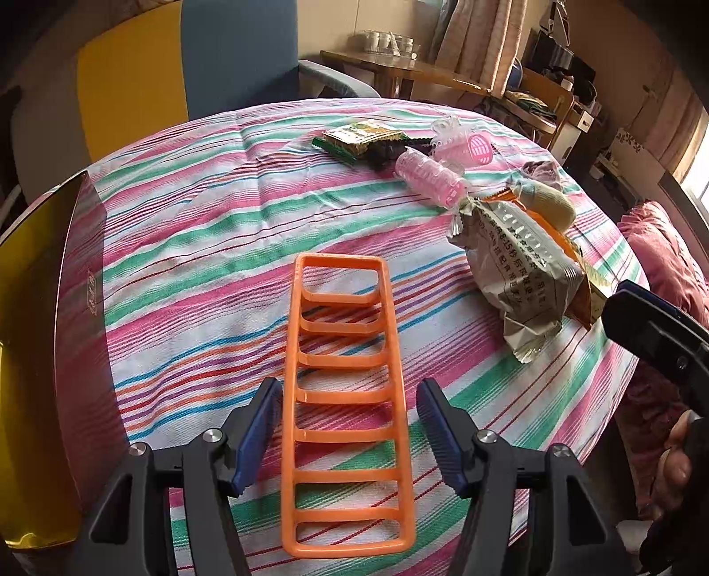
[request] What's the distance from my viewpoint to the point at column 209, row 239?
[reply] 166 mm.
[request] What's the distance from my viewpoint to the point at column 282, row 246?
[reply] 167 mm.
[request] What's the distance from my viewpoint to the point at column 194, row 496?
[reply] 49 mm.
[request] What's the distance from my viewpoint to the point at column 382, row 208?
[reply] 200 mm.
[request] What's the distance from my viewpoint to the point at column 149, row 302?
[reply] 134 mm.
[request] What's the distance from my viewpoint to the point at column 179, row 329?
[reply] 128 mm.
